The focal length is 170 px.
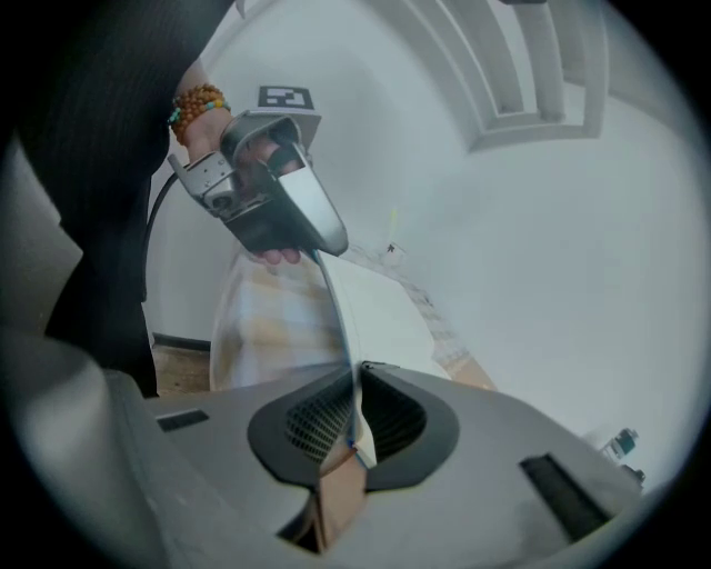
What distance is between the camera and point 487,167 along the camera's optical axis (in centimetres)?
53.5

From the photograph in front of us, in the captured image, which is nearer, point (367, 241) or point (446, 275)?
point (446, 275)

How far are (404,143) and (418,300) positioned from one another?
0.57 metres

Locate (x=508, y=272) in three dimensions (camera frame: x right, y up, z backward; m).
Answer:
(0.498, 0.027, -0.437)

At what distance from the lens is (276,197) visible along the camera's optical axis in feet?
0.38

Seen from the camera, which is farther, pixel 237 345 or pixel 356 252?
pixel 356 252

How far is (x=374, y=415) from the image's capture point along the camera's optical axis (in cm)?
8.6

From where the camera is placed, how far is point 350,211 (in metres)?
0.59

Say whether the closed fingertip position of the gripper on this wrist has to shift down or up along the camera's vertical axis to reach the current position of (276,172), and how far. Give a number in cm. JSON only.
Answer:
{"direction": "up", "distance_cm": 13.3}

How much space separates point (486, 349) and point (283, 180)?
640 mm

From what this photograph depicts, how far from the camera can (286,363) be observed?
11.2 cm

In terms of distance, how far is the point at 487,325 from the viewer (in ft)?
1.48

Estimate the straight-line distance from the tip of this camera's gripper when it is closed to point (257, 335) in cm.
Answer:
7.1

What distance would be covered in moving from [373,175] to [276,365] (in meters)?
0.62

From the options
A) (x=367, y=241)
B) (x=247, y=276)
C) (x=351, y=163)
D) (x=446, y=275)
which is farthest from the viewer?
(x=367, y=241)

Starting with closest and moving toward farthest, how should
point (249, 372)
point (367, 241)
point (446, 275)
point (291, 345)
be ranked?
point (249, 372)
point (291, 345)
point (446, 275)
point (367, 241)

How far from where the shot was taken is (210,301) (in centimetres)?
52.1

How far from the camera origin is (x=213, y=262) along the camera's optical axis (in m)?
0.46

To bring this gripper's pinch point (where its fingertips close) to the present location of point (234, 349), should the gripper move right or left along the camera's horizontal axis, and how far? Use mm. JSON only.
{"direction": "left", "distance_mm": 82}

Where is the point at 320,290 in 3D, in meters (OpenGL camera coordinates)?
(-0.047, -0.013, -0.219)

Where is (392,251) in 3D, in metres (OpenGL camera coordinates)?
(0.147, 0.118, -0.659)

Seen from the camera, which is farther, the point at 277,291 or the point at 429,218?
the point at 429,218

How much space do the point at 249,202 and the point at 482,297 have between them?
2.108ft

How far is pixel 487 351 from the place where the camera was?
429 millimetres

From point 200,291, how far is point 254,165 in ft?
2.09

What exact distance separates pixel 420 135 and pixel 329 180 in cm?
40.2

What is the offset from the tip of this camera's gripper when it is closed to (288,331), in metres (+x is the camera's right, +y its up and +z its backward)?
(-0.052, 0.009, -0.030)
